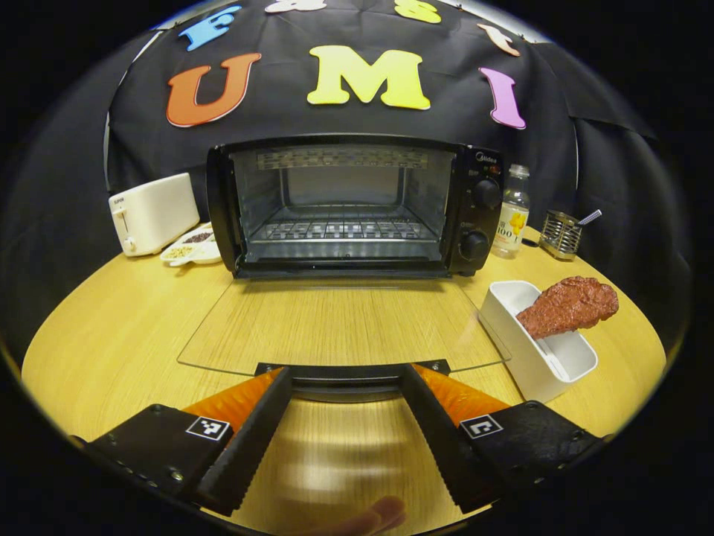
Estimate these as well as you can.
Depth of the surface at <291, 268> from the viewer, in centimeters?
28.6

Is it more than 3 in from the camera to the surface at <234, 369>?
Yes

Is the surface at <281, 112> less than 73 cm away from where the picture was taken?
Yes

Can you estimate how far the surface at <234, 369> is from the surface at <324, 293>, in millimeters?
148

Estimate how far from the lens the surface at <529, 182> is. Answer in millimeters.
617

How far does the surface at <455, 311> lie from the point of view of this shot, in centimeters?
25.5

